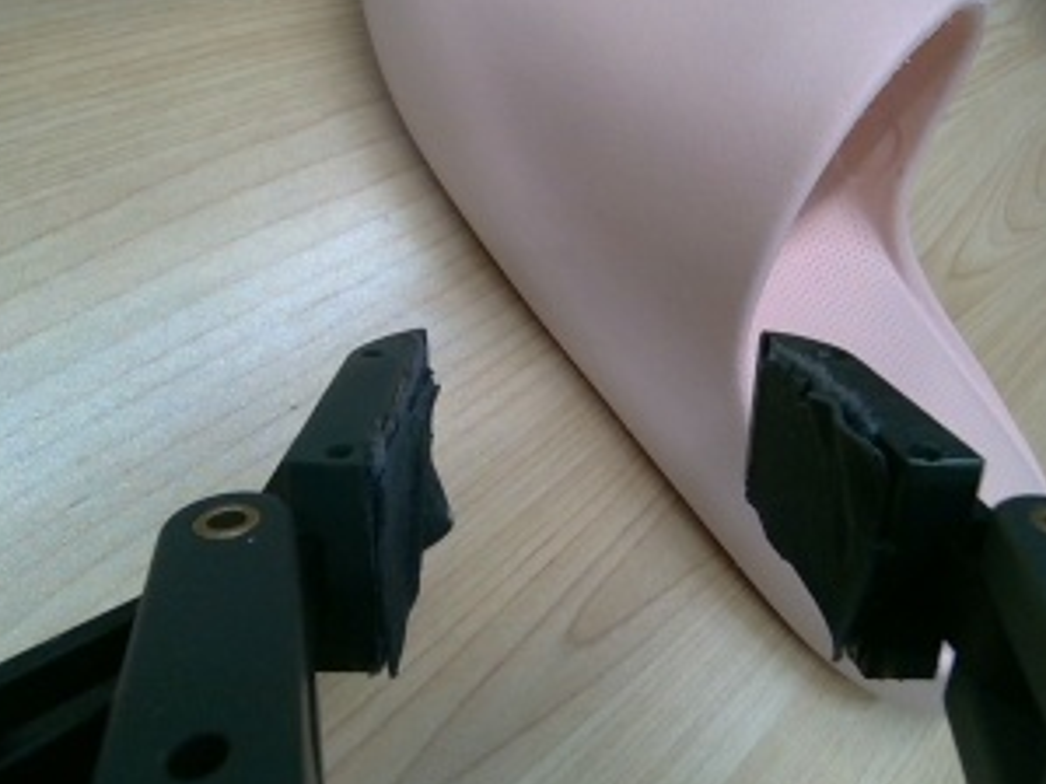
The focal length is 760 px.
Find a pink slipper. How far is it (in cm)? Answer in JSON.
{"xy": [669, 113], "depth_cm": 13.8}
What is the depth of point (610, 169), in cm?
14.5
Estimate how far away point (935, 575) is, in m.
0.075
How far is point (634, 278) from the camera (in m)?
0.148
